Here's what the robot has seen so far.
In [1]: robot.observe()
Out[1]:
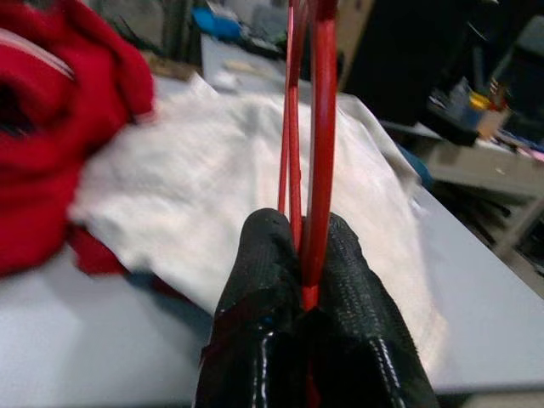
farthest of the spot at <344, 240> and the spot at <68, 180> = spot at <68, 180>
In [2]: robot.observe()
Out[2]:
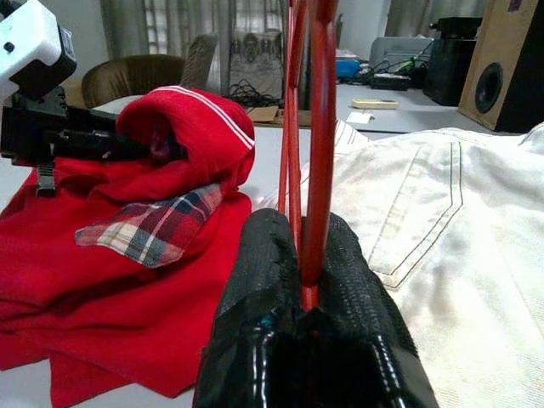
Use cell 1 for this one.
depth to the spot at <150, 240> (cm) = 24.7
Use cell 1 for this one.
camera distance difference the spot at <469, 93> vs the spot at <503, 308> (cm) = 61.1
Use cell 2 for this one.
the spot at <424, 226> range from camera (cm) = 22.7
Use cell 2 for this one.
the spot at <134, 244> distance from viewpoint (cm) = 21.6
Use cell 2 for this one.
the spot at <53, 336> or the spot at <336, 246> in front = spot at <336, 246>
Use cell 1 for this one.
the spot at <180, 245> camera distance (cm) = 24.0
